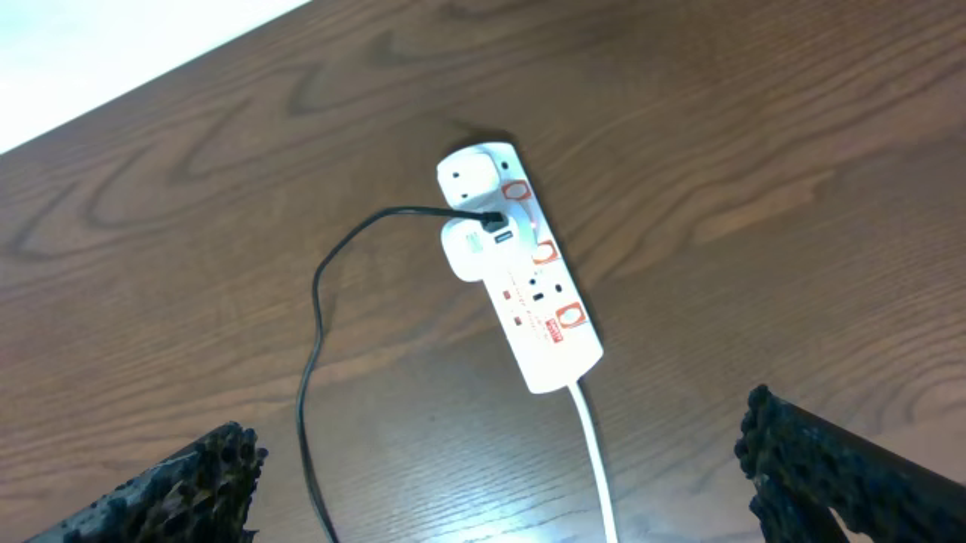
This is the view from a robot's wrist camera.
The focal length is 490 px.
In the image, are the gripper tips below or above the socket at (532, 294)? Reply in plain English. In the image, the gripper tips are below the socket at (532, 294).
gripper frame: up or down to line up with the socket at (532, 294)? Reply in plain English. To aim directly at the socket at (532, 294), the end effector must shift, in its own frame, down.
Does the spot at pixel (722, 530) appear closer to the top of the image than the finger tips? No.
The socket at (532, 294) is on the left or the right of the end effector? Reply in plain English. Aligning the TCP with the socket at (532, 294) requires a shift to the right.
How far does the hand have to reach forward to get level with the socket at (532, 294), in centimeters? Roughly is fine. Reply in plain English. The gripper's remaining advance to be level with the socket at (532, 294) is 27 centimeters.
